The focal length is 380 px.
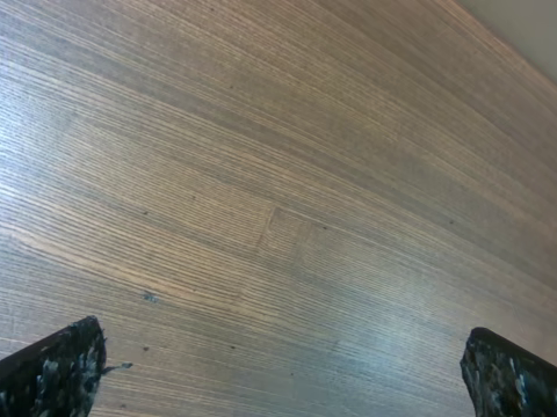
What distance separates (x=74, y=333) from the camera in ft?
0.28

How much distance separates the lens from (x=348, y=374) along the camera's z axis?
343 millimetres

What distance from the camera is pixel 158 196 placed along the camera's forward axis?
0.29 meters

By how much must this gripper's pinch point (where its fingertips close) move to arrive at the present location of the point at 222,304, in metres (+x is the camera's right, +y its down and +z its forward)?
(-0.047, 0.043, 0.207)

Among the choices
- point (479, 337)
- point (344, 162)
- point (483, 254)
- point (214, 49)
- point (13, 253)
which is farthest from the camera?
point (483, 254)

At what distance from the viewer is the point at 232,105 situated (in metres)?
0.31

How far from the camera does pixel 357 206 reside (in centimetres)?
34.7

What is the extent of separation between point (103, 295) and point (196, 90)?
16.9cm

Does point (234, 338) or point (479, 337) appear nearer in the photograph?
point (479, 337)

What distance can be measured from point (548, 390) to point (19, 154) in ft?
0.99

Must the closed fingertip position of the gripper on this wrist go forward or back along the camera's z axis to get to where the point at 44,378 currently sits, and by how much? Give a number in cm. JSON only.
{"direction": "back", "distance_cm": 2.2}

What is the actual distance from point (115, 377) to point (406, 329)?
26.1cm

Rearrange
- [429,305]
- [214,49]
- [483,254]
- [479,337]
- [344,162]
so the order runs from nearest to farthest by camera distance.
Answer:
[479,337] < [214,49] < [344,162] < [429,305] < [483,254]

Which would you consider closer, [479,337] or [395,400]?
[479,337]

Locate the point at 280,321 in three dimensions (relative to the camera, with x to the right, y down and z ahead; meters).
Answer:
(0.002, 0.096, 0.319)

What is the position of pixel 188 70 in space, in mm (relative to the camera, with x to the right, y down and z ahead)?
(-70, -108, 296)

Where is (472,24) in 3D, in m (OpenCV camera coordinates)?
(0.211, -0.200, 0.400)

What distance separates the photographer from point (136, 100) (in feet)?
0.93

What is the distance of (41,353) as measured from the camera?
7.3cm

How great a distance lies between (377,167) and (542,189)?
23.6cm

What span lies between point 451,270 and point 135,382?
314 mm

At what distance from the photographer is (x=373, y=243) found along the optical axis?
0.35 meters

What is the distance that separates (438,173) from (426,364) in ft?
0.64

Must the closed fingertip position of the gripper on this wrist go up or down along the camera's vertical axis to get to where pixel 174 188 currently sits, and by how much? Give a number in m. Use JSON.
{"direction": "up", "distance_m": 0.050}

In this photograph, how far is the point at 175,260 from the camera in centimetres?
29.1

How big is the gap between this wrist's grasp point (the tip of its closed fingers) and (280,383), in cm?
25.2

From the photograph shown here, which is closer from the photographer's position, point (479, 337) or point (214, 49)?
point (479, 337)
